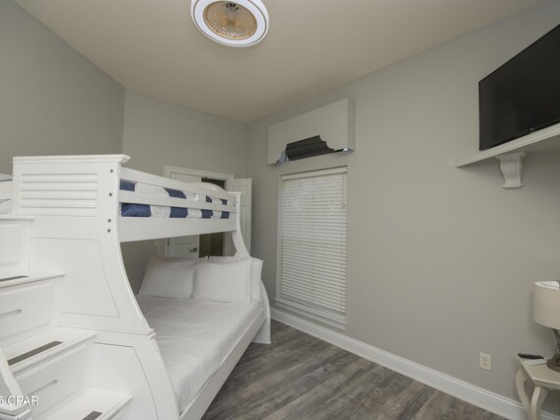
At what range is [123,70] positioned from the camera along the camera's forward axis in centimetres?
276

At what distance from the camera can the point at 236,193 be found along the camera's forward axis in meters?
3.06

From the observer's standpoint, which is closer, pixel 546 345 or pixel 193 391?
pixel 193 391

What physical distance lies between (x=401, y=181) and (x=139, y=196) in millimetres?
2107

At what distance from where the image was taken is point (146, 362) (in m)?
1.27

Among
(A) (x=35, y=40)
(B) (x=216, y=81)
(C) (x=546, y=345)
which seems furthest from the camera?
(B) (x=216, y=81)

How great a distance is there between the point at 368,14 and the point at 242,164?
2675mm

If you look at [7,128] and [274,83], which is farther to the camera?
[274,83]

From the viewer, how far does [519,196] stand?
1.85 metres

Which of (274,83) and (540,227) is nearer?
(540,227)

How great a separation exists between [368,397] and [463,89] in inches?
96.4

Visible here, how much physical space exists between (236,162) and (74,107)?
80.8 inches

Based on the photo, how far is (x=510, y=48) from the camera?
1896 millimetres

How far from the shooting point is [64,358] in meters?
1.17

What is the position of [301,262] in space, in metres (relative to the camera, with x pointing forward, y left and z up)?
(3.44, -0.27, -0.66)

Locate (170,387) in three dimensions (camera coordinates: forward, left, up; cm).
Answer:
(124, 49, -80)

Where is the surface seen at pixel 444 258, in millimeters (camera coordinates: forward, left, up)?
(2191, -1311, -390)

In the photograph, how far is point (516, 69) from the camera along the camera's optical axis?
5.47 ft

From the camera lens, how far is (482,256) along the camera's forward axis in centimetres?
200

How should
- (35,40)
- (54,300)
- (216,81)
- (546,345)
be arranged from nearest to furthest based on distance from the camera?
(54,300), (546,345), (35,40), (216,81)

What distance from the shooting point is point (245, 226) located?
3.82 m

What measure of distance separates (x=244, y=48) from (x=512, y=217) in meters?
2.42

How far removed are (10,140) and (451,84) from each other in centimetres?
327
